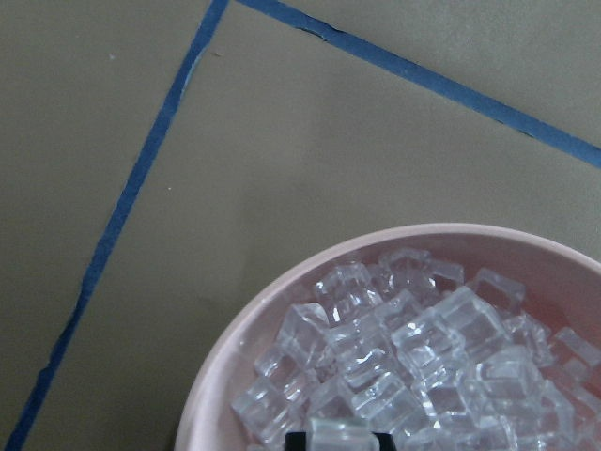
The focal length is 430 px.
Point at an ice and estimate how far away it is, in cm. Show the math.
Position in the image: (301, 337)
Edges: (298, 305), (307, 368)
Size in the image = sqrt((307 - 298)**2 + (368 - 305)**2) = 64 px
Physical size ~ 3.0 cm
Distance from the camera = focal length * physical size / size in the image = 430 * 3.0 / 64 = 20.2 cm
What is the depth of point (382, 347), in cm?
19.0
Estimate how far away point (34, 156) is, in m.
0.27
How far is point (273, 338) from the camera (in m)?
0.21
